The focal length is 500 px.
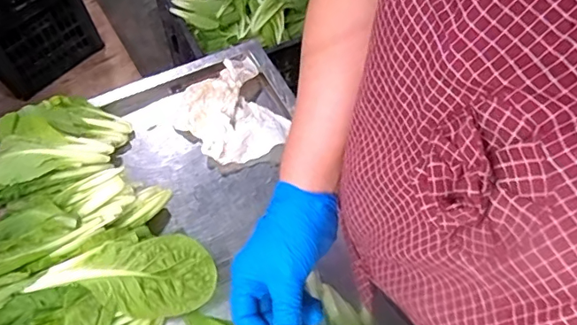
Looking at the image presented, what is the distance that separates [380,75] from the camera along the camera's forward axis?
1.050 ft

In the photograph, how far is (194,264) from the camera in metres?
0.502

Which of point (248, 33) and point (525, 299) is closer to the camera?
point (525, 299)

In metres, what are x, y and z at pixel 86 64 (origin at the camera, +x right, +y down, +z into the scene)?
(-0.609, -0.295, 1.452)

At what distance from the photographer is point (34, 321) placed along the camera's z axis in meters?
0.456

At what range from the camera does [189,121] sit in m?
0.632

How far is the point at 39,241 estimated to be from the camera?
1.585 feet

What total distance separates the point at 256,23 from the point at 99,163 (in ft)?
1.848

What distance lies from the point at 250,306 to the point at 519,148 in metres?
0.265

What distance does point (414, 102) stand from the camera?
0.295 metres

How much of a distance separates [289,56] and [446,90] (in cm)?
80.7

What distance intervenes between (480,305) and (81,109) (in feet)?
1.701

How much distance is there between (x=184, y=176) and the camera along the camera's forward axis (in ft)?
1.990

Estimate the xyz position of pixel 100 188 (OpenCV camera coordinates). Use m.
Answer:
(-0.208, 0.028, 0.539)

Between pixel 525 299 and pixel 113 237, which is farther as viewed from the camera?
pixel 113 237

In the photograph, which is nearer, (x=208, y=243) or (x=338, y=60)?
(x=338, y=60)

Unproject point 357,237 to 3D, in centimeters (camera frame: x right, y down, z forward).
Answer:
(5.4, 6.0, 41.2)

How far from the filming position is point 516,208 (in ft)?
0.785

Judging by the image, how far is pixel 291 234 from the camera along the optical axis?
41.0cm

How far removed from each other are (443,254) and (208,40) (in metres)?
0.854

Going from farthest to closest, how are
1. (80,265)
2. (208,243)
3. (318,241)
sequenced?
(208,243) → (80,265) → (318,241)

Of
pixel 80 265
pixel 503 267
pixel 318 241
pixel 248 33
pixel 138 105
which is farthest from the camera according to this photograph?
pixel 248 33

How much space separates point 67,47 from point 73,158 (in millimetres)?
1026
